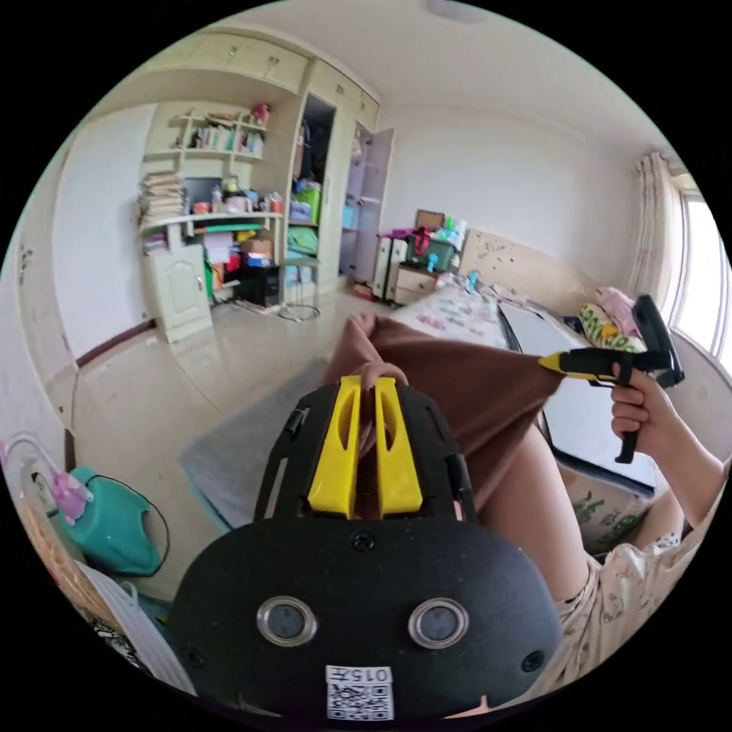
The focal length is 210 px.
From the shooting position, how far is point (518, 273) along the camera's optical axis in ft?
6.910

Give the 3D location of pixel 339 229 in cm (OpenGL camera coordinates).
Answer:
(-39.0, 199.9, -255.9)

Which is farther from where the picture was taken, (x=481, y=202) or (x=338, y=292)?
(x=338, y=292)

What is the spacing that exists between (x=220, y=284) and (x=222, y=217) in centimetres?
76.0

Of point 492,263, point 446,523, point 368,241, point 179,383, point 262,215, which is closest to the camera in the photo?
point 446,523

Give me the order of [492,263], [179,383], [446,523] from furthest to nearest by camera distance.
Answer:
[492,263]
[179,383]
[446,523]

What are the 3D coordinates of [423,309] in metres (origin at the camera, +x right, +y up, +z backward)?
(0.274, 0.313, -1.004)

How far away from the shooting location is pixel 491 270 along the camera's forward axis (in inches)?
88.47

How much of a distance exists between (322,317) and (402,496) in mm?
2277

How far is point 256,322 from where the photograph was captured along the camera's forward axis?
6.426 feet

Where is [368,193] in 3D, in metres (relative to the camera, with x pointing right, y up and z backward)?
(0.012, 2.677, -2.515)

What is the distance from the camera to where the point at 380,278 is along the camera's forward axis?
264.7 cm

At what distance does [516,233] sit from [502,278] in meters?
0.640

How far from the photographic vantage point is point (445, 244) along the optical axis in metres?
2.128

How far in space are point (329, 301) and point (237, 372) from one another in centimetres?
166.5

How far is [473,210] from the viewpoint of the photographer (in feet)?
6.757

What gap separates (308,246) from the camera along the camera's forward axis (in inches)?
91.34

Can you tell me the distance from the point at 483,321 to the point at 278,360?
1.370 metres

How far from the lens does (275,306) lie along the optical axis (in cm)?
222.2

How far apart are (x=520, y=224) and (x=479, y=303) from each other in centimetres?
175.5

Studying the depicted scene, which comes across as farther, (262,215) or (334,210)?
(334,210)

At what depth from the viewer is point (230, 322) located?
6.270 ft

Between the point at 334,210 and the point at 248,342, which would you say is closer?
the point at 248,342
